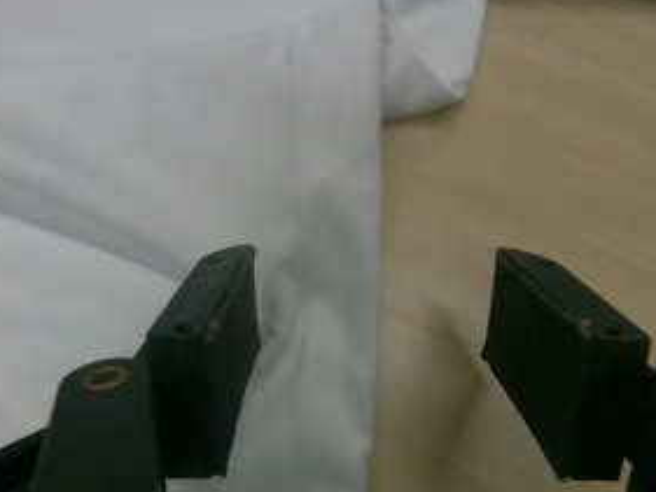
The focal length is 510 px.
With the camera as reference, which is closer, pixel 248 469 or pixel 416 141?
pixel 248 469

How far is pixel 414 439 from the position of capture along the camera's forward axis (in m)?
0.117

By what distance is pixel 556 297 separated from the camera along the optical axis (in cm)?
7.8

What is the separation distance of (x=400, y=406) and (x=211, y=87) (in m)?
0.102

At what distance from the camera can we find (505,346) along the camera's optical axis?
9.1cm

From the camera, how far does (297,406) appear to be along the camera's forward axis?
0.354 ft

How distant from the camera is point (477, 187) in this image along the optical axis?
14.5 cm

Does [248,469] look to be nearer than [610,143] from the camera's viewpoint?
Yes

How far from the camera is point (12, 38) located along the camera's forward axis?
143mm

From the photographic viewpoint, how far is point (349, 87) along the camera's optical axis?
150 mm

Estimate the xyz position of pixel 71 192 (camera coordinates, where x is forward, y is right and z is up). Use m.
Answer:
(0.132, -0.067, 0.014)

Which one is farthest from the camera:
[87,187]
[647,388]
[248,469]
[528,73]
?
[528,73]

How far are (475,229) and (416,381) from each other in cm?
4.6

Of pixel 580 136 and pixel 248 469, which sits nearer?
pixel 248 469

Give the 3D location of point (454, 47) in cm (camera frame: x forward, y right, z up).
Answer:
(16.5, 4.1, 6.5)

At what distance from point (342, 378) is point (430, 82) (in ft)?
0.311

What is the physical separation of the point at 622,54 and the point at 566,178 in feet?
0.192

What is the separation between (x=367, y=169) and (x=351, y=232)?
0.065ft

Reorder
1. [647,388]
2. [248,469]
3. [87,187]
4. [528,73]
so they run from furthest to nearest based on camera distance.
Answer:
[528,73] → [87,187] → [248,469] → [647,388]

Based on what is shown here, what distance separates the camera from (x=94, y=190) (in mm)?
133

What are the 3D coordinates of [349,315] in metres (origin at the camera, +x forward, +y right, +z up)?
(0.127, 0.005, -0.017)

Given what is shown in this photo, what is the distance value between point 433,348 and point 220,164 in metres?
0.075

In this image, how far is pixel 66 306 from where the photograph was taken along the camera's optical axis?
0.402ft
